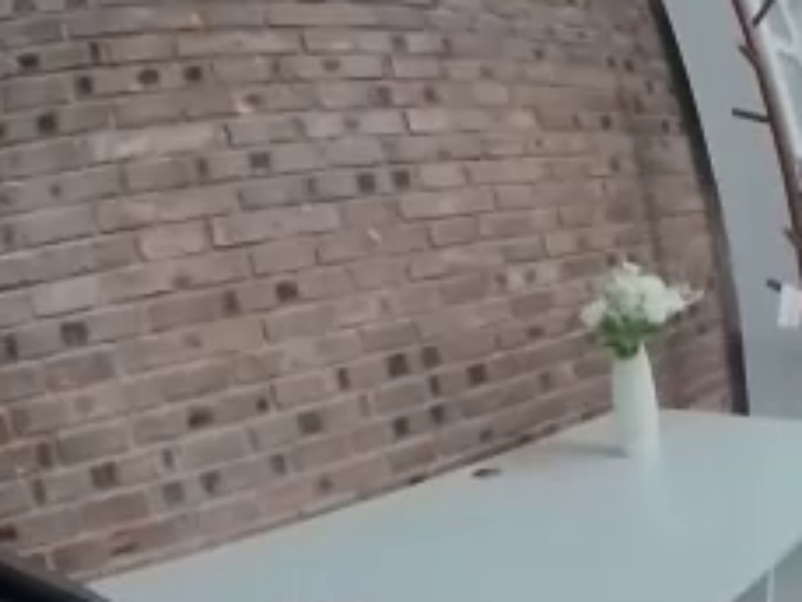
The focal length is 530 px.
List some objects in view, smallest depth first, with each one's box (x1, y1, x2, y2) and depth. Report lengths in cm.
- white flower bouquet: [578, 259, 697, 360]; 74.9 cm
- white flower vase: [613, 346, 658, 462]; 81.2 cm

